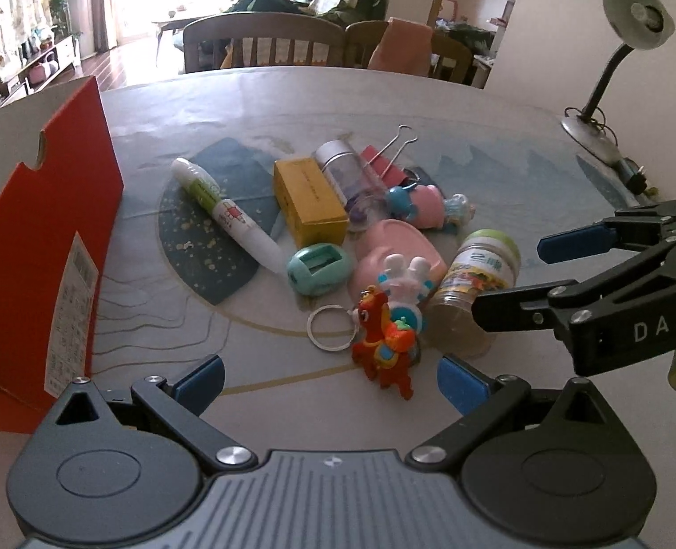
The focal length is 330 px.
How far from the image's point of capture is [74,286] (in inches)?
5.66

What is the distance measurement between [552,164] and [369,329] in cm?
43.0

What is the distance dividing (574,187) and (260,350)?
0.458 m

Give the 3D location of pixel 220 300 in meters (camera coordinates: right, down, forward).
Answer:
(-0.071, 0.015, 0.193)

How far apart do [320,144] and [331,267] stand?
16.8 centimetres

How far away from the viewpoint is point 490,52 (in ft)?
7.805

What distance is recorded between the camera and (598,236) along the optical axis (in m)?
0.144

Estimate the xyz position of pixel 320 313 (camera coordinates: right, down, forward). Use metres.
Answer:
(-0.010, 0.023, 0.198)

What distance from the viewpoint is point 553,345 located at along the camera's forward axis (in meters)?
0.207

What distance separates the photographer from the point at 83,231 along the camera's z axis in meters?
0.160

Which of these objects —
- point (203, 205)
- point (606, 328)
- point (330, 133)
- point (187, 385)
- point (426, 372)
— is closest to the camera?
point (606, 328)

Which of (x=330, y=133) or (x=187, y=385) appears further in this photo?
(x=330, y=133)

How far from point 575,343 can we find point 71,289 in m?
0.227

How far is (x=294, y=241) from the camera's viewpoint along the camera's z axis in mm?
227

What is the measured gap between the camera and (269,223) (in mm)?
237

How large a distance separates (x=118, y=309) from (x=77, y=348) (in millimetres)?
43

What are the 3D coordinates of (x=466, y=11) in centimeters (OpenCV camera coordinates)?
(135.6, -278.4, 251.6)

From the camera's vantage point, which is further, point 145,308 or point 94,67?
point 94,67

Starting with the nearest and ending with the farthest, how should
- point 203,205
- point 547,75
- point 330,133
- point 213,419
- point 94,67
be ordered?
point 213,419 → point 203,205 → point 330,133 → point 547,75 → point 94,67

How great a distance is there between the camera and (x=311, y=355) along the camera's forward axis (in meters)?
0.181

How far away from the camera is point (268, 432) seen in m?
0.151

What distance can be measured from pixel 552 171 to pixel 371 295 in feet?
1.297

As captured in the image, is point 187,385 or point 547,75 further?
point 547,75
